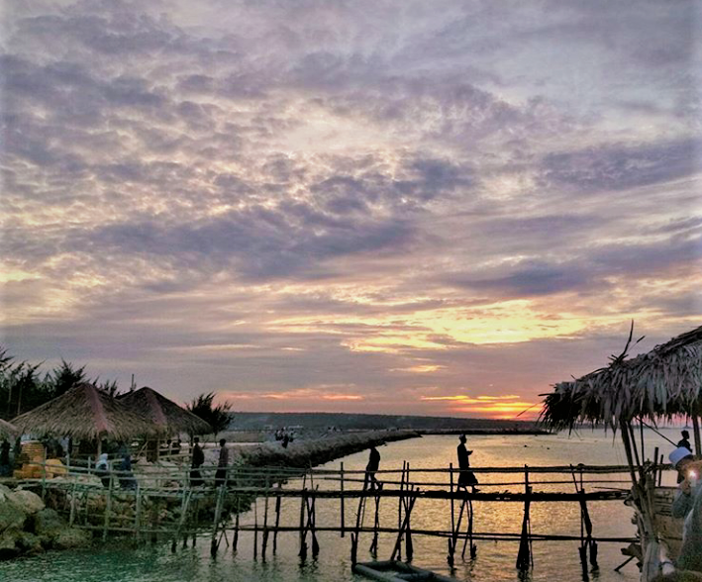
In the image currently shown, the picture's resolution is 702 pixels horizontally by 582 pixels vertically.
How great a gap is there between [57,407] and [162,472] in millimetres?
4874

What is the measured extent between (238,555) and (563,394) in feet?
36.6

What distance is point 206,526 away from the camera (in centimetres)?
2209

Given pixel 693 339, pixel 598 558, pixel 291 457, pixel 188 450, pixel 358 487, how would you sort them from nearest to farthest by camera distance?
pixel 693 339 < pixel 598 558 < pixel 188 450 < pixel 358 487 < pixel 291 457

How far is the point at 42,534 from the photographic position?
57.2 ft

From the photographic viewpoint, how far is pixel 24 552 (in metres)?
16.7

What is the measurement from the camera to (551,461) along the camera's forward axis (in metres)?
67.8

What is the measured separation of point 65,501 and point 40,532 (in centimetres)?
162

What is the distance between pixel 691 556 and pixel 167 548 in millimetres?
16214

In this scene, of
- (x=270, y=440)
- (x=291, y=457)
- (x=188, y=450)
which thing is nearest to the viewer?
(x=188, y=450)

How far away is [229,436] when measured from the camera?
239ft

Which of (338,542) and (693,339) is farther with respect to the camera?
(338,542)

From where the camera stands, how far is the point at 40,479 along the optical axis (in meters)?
19.0

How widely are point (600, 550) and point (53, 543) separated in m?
14.7

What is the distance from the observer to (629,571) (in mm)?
16875

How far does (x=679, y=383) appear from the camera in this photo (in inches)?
373

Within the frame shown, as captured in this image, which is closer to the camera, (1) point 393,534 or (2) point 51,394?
(1) point 393,534

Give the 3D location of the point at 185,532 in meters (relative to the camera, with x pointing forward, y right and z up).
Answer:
(18.22, -4.22, -6.16)

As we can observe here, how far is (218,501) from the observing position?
18.0m

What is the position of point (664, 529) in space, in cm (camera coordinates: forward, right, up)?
(1015, 446, -339)

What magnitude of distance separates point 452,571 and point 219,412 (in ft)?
97.7

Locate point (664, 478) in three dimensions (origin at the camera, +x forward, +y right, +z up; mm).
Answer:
(47438, 20868, -12474)

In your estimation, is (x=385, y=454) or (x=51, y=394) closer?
(x=51, y=394)
